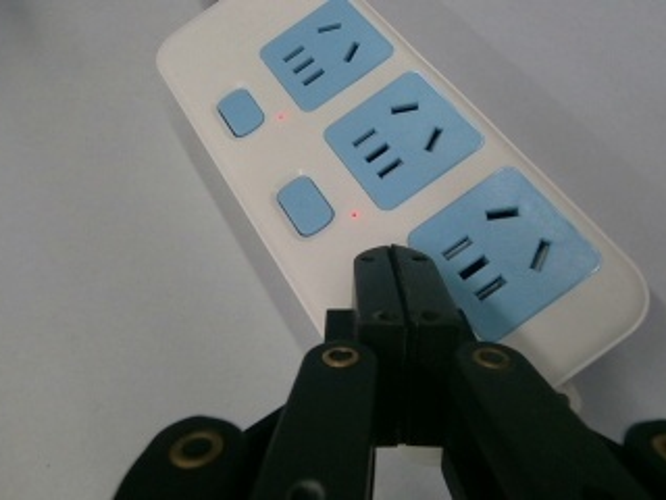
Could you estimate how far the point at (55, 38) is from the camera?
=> 9.0in, roughly.
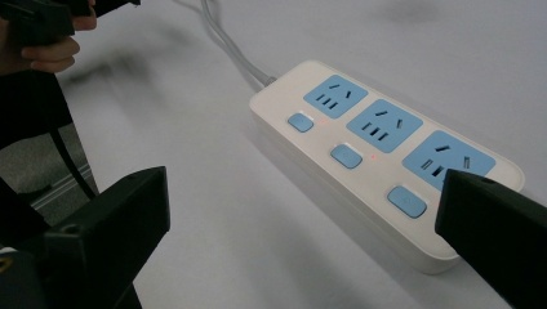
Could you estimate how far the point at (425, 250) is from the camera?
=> 5.1in, roughly.
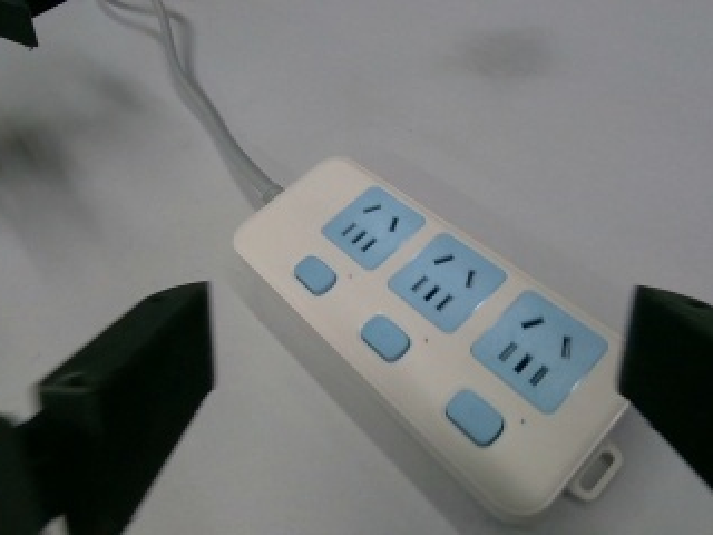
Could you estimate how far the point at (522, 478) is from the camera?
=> 5.7in, roughly.
